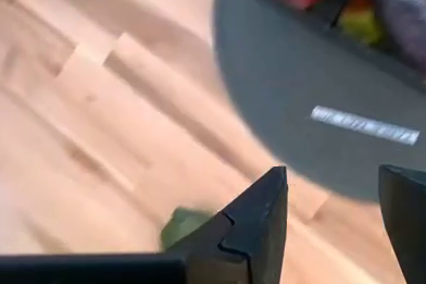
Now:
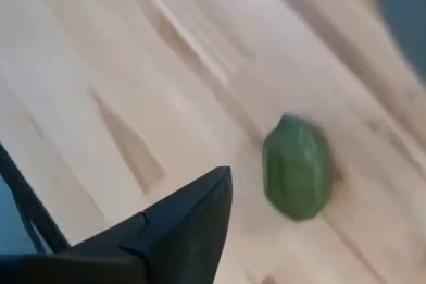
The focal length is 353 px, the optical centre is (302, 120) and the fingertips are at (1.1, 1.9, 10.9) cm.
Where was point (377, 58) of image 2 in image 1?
[244, 149]
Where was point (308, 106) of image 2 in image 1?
[197, 194]
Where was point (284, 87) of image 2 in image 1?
[176, 183]
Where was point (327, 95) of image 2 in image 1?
[211, 184]
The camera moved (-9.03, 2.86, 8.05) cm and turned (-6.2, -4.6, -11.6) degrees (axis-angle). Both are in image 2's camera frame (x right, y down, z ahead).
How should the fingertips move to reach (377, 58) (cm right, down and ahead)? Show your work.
In image 1: (244, 149)
Lens distortion: small
With the camera's turn undone = (244, 149) rotated by (6.2, 4.6, 11.6) degrees = (272, 102)
Shift in x = 272 − 377 = -105 px
Pixels from centre = 272 − 302 = -30 px
Depth = (focal length × move right − pixels from centre × move ahead) ÷ shift = (353 × (-9.03) − (-30) × 8.05) ÷ (-105) = (-3187.59 − (-241.5)) ÷ (-105) = -2946.09 ÷ (-105) = 28.1 cm
Right of the camera = (x − centre x) × depth ÷ focal length = (377 − 302) × 28.1 ÷ 353 = 6.0 cm
Down from the camera = (y − centre y) × depth ÷ focal length = (58 − 120) × 28.1 ÷ 353 = -4.9 cm
From the fingertips = (right, down, depth) − fingertips = (6.0, -4.9, 28.1) − (1.1, 1.9, 10.9) = (4.9, -6.8, 17.2) cm
Would closing now pinch that exact spot? no
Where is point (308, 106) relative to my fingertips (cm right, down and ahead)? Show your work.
In image 1: (197, 194)
Lens distortion: small
With the camera's turn undone = (197, 194) rotated by (6.2, 4.6, 11.6) degrees = (220, 135)
Shift in x = 220 − 308 = -88 px
Pixels from centre = 220 − 302 = -82 px
Depth = (focal length × move right − pixels from centre × move ahead) ÷ shift = (353 × (-9.03) − (-82) × 8.05) ÷ (-88) = (-3187.59 − (-660.1)) ÷ (-88) = -2527.49 ÷ (-88) = 28.7 cm
Right of the camera = (x − centre x) × depth ÷ focal length = (308 − 302) × 28.7 ÷ 353 = 0.5 cm
Down from the camera = (y − centre y) × depth ÷ focal length = (106 − 120) × 28.7 ÷ 353 = -1.1 cm
From the fingertips = (right, down, depth) − fingertips = (0.5, -1.1, 28.7) − (1.1, 1.9, 10.9) = (-0.6, -3.0, 17.8) cm
Would closing now pinch that exact spot? no
